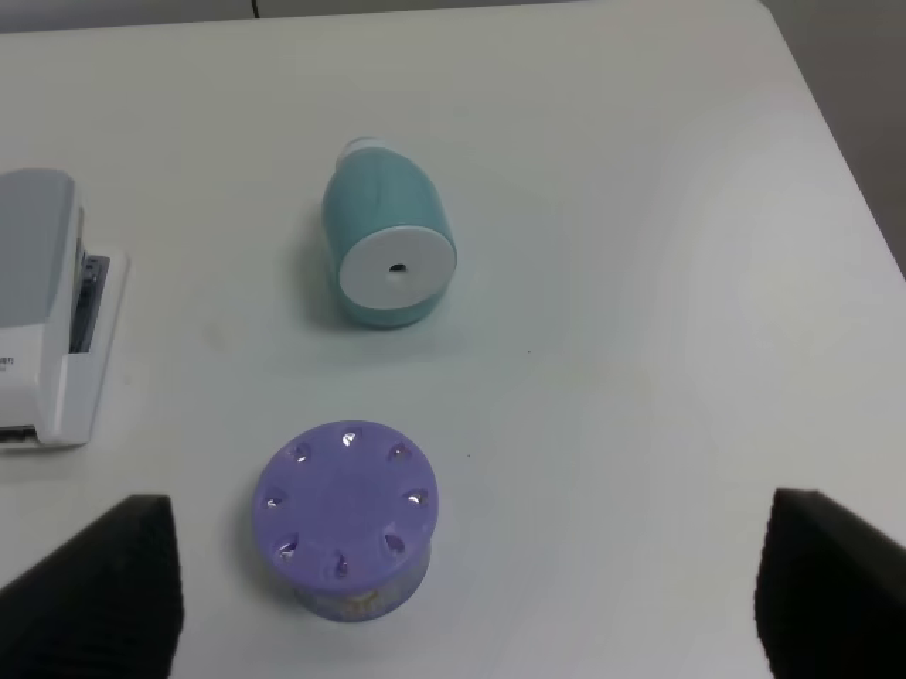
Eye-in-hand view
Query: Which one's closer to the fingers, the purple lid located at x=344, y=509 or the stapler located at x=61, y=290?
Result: The purple lid.
